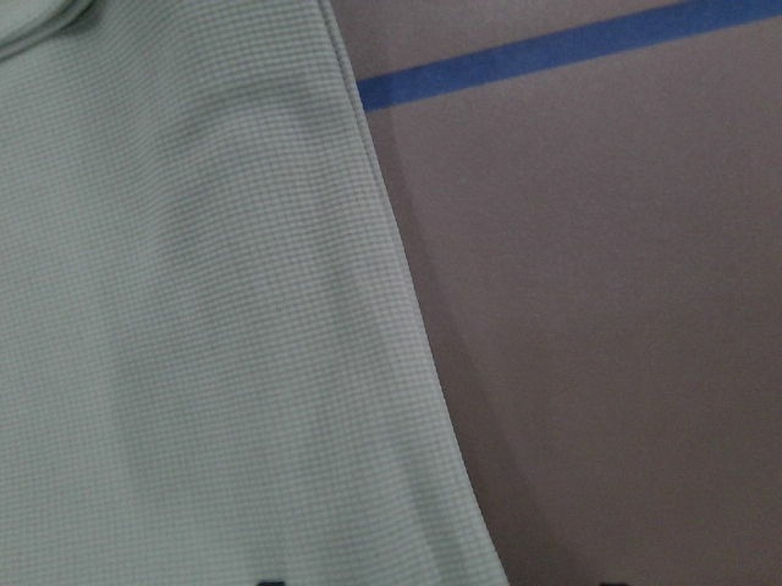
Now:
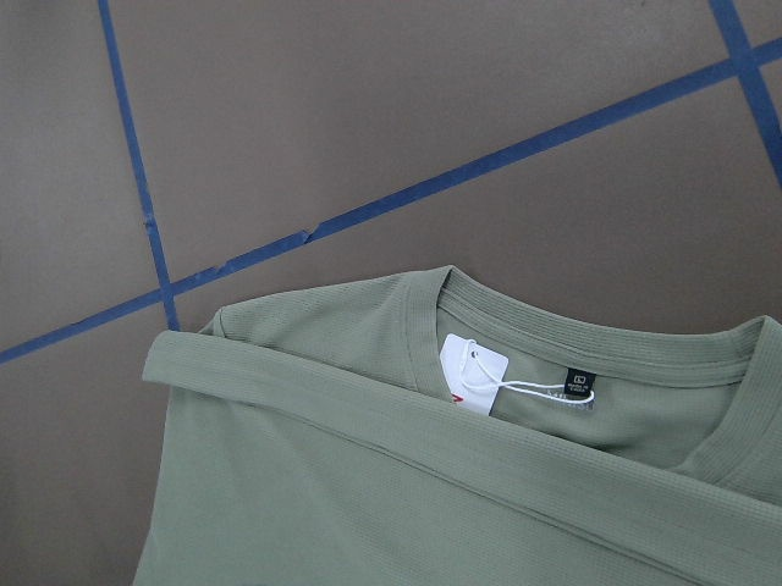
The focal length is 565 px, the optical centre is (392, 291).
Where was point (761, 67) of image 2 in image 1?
out of view
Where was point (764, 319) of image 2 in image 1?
out of view
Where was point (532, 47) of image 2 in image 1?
out of view
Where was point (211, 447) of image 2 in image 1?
out of view
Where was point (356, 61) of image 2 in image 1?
out of view
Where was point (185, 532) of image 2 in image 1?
out of view
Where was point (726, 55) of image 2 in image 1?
out of view
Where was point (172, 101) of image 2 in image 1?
out of view
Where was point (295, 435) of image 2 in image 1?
out of view
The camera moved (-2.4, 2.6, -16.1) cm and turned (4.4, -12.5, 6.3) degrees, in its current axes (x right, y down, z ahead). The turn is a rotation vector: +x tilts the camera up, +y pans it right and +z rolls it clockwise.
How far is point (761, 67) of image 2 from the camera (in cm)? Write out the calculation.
Same point in image 1: out of view, so can't triangulate
Depth: about 28.4 cm
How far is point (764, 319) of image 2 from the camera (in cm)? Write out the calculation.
Same point in image 1: out of view, so can't triangulate
Depth: about 27.8 cm
